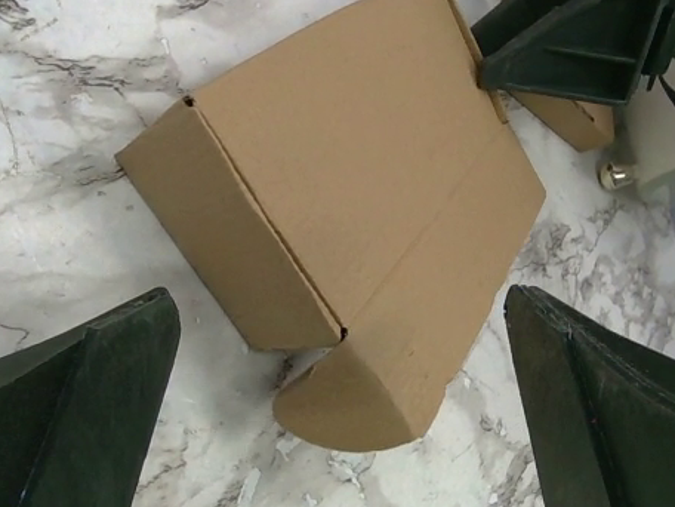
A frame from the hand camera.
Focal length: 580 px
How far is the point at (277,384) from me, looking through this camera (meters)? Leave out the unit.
0.242

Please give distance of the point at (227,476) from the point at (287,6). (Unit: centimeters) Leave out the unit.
21.3

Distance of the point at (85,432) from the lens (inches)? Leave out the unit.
4.1

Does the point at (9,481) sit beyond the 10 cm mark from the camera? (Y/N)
N

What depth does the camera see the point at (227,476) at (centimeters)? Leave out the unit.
22.0

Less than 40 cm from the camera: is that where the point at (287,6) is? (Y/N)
Y

